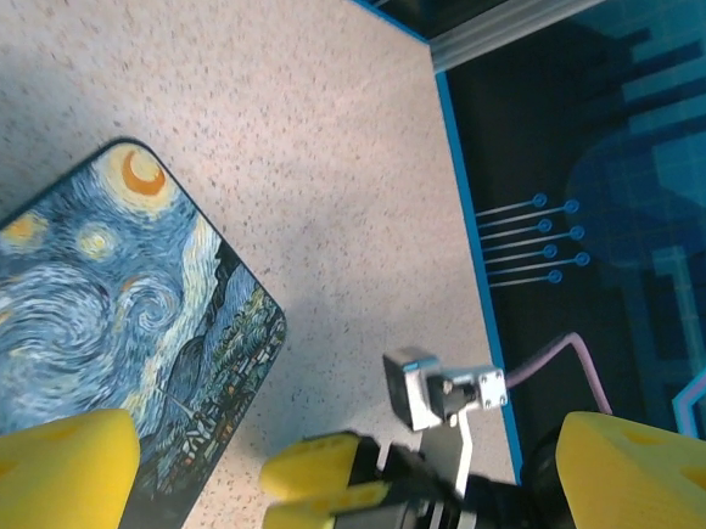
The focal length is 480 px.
- Who's farther from the camera here, pixel [432, 325] or pixel [353, 480]? Tell me briefly.
- Farther: pixel [432, 325]
- What is the depth value of pixel [497, 360]? A rough figure will do. Tell me briefly.
- 71 centimetres from the camera.
- How far off is pixel [419, 255] from whoever took this picture? A rough figure will do. Answer in a sentence.
- I'd say 55 centimetres.
- Is it pixel [113, 89] or pixel [505, 135] that's closer to the camera? Answer in a sentence.
- That would be pixel [113, 89].
- does pixel [172, 466] exceed 28 centimetres in distance from the camera
- No
- Between pixel [113, 89] and pixel [353, 480], how far is it? A rough figure will do. Tell me briefly.
- Straight line: 28 centimetres.
- Not the pixel distance, the real one: how far is pixel [419, 255] from pixel [497, 360]? A rough figure will do. Tell me briefly.
- 26 centimetres
